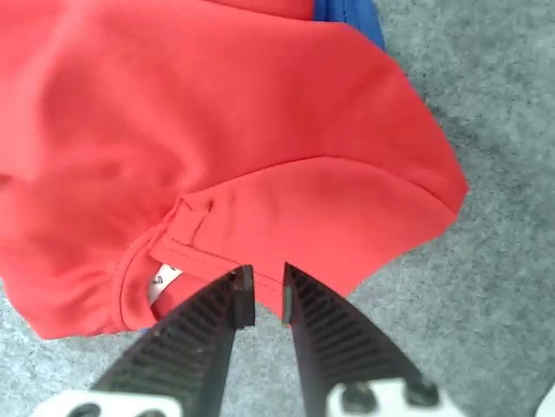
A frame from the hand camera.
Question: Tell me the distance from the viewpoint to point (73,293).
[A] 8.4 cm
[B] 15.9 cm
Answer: [B]

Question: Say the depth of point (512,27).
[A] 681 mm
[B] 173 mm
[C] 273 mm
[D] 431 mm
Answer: [B]

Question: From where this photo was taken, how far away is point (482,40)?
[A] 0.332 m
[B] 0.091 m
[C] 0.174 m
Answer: [C]

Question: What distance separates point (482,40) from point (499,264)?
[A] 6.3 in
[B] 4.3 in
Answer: [B]

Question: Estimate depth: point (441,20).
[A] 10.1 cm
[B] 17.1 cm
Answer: [B]

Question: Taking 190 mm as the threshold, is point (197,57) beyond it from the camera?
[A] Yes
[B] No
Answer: [B]

